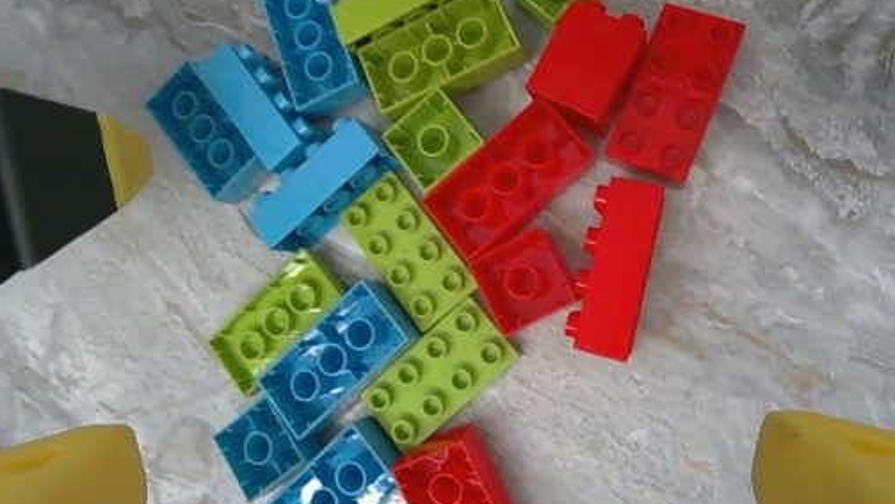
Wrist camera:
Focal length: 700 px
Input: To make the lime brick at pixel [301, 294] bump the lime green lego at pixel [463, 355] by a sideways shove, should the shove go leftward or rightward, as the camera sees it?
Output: rightward
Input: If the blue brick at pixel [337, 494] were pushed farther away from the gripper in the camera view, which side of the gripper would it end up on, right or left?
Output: left
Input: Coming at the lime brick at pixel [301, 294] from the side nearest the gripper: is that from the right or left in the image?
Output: right
